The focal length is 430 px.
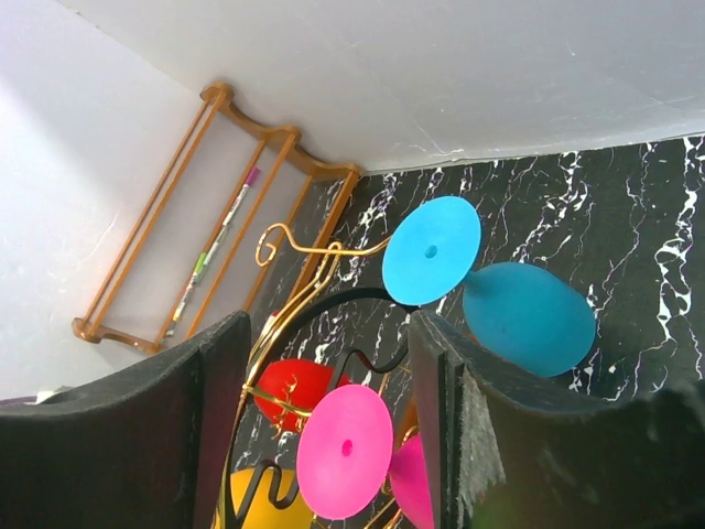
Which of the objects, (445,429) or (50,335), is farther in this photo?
(50,335)

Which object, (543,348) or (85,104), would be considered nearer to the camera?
(543,348)

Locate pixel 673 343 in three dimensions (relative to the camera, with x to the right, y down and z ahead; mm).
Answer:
(288, 67, 385)

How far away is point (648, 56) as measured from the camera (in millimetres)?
404

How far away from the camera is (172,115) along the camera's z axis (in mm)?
823

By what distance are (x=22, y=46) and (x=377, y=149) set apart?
0.591 metres

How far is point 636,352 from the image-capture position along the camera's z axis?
0.403 m

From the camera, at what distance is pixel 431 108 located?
0.611 meters

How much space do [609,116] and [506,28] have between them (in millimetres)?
161

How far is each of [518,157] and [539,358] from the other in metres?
0.375

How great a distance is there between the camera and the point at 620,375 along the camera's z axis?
405mm

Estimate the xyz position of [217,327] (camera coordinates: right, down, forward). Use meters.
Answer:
(-0.038, 0.016, 0.120)

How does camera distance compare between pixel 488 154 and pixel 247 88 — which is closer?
pixel 488 154

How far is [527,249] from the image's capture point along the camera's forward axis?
0.529 metres

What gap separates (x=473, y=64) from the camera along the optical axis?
1.644 ft

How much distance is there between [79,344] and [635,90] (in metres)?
0.909

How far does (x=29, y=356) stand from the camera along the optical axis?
0.728 meters

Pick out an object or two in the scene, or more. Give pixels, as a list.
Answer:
- blue glass (432, 249)
- pink glass (344, 450)
